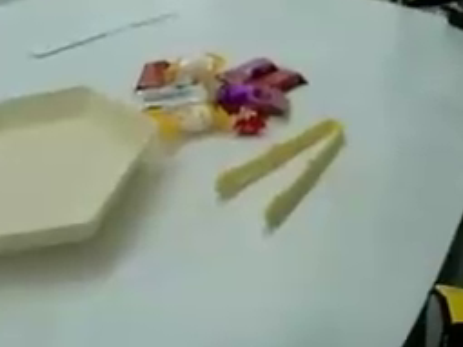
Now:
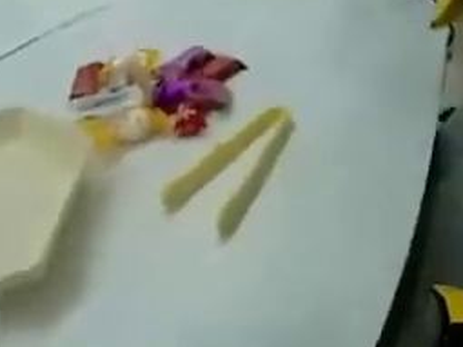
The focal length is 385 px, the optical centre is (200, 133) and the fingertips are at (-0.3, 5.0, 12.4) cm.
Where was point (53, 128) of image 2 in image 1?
[118, 111]
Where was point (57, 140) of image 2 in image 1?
[120, 122]
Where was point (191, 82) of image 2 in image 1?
[254, 87]
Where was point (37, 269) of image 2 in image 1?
[88, 228]
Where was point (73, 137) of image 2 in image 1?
[137, 120]
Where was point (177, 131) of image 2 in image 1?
[236, 129]
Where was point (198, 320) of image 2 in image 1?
[238, 301]
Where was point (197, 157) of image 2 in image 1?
[253, 154]
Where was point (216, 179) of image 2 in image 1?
[269, 176]
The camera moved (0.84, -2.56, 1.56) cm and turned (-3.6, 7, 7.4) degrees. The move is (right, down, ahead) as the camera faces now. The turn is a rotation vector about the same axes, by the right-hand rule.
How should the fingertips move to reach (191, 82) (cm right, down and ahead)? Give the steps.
Match in image 1: (254, 87)
Lens distortion: small
Without the rotation = (254, 87) rotated by (3.6, -7, -7.4) degrees = (199, 59)
Shift in y = 59 - 82 = -23 px
Pixels from centre = 59 - 133 = -74 px
Depth = (focal length × move down - pixels from centre × move ahead) / shift = (385 × (-2.56) - (-74) × 1.56) / (-23) = (-985.6 - (-115.44)) / (-23) = -870.16 / (-23) = 37.8 cm
Right of the camera = (x - centre x) × depth / focal length = (191 - 200) × 37.8 / 385 = -0.9 cm
Down from the camera = (y - centre y) × depth / focal length = (82 - 133) × 37.8 / 385 = -5.0 cm
From the fingertips = (right, down, depth) - fingertips = (-0.9, -5.0, 37.8) - (-0.3, 5.0, 12.4) = (-0.6, -10.0, 25.4) cm
Would closing now pinch that exact spot? no
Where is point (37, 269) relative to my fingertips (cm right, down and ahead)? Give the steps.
Match in image 1: (88, 228)
Lens distortion: too large to triangulate
Depth ≈ 20.5 cm
Right of the camera ≈ -9.8 cm
Down from the camera ≈ 8.2 cm
From the fingertips = (right, down, depth) - fingertips = (-9.8, 8.2, 20.5) - (-0.3, 5.0, 12.4) = (-9.5, 3.2, 8.1) cm
Would closing now pinch that exact spot? no
